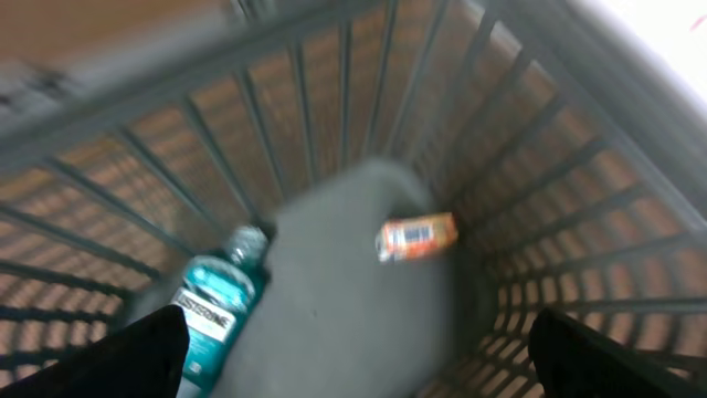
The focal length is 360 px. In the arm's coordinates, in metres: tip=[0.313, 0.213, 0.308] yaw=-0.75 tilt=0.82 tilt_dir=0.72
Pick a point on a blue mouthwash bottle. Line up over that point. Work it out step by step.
Blue mouthwash bottle: pixel (217, 297)
Where the gripper would land: (320, 332)
Offset right in the picture ~ -0.098 m
Offset up in the picture ~ 0.028 m
Picture right, in the arm's axes = (cos(yaw), sin(yaw)) = (cos(-0.75), sin(-0.75)) = (0.732, -0.682)
Picture up, in the arm's axes = (-sin(yaw), cos(yaw)) = (0.682, 0.732)
Move = offset right * picture right + offset up * picture up = -0.098 * (0.732, -0.682) + 0.028 * (0.682, 0.732) = (-0.053, 0.087) m
Goal = tip + move = (0.313, 0.213) + (-0.053, 0.087) = (0.260, 0.300) m
Length of the move = sqrt((-0.053)**2 + 0.087**2) = 0.102 m
Already lined up (within 0.02 m)? 0.102 >= 0.02, so no
